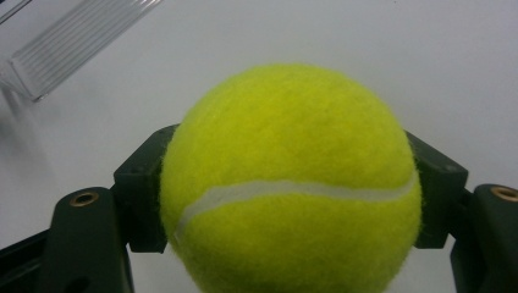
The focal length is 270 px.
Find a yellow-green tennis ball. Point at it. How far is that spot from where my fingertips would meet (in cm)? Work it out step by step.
Where the fingertips would meet: pixel (279, 161), depth ~ 11.2 cm
Yellow-green tennis ball: pixel (290, 197), depth ~ 5.6 cm
Forward = object depth - fingertip depth = 5.6 - 11.2 = -5.6 cm
Right of the fingertips ~ -0.2 cm
Down from the fingertips ~ 0.4 cm
Total distance = sqrt(forward**2 + right**2 + down**2) = sqrt((-5.6)**2 + (-0.2)**2 + 0.4**2) = 5.6 cm
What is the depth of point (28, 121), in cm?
27.6
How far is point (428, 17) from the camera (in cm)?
22.2
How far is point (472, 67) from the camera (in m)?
0.197
